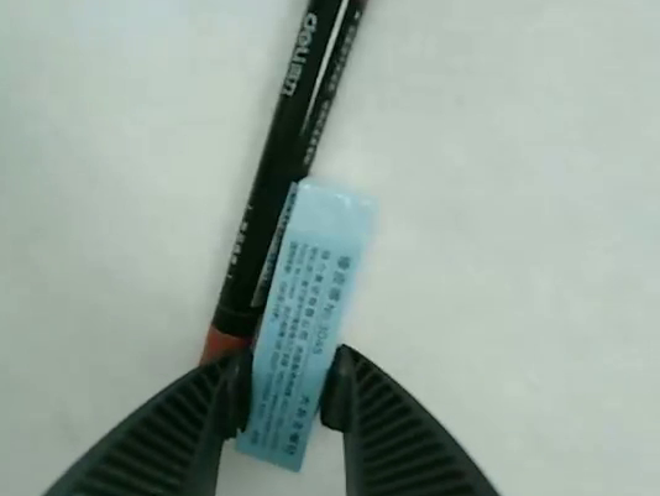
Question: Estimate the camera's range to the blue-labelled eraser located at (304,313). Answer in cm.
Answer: Approximately 12.4 cm.

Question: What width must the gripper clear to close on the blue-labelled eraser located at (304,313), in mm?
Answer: My estimate is 17 mm.

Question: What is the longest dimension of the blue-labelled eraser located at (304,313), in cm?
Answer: About 6.6 cm, I think.

